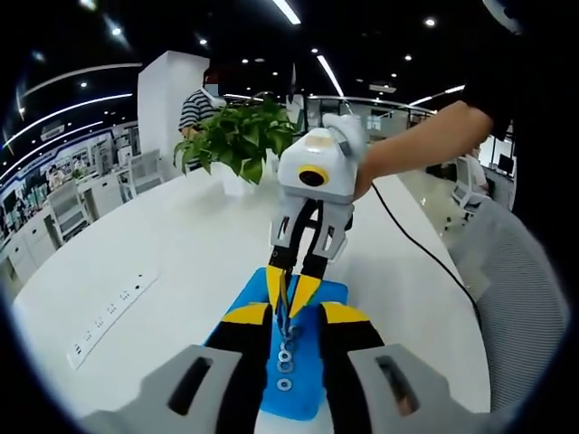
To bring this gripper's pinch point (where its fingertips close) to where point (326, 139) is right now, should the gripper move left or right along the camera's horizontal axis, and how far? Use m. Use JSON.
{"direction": "right", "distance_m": 0.025}

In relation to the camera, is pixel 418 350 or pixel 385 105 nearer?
pixel 418 350

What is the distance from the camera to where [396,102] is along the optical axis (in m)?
4.616

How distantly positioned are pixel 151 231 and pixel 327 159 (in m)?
0.511

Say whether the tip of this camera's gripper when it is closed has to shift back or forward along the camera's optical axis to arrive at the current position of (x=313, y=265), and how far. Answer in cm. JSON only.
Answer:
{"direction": "forward", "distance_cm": 6.5}

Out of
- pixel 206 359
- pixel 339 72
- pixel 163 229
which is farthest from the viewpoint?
pixel 339 72

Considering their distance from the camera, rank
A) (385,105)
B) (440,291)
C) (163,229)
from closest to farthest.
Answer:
(440,291)
(163,229)
(385,105)

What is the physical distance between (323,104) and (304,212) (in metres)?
6.390

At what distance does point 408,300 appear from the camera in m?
0.239

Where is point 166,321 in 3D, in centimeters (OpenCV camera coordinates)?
(-18.8, 15.3, 20.4)

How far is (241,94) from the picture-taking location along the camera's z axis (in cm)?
447.3

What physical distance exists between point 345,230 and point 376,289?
0.149m

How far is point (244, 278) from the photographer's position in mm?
300

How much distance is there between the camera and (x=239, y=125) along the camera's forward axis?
479mm

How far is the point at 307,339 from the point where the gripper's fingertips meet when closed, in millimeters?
125

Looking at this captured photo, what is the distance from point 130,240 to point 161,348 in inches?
14.19

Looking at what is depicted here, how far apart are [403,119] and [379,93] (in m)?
1.133

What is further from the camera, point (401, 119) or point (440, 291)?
point (401, 119)

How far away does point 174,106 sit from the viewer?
218.1 cm

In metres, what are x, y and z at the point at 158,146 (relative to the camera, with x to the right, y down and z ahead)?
(-2.152, -1.132, 2.343)

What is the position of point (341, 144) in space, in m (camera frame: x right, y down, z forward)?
(0.043, -0.066, 0.158)

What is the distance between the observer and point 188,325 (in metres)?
0.206

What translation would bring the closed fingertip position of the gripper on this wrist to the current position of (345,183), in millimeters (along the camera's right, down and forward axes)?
(43, -89, 51)

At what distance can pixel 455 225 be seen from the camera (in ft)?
6.174

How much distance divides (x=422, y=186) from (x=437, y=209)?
116.1 centimetres

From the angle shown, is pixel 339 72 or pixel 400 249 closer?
pixel 400 249

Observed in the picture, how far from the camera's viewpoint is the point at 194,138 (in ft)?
1.544
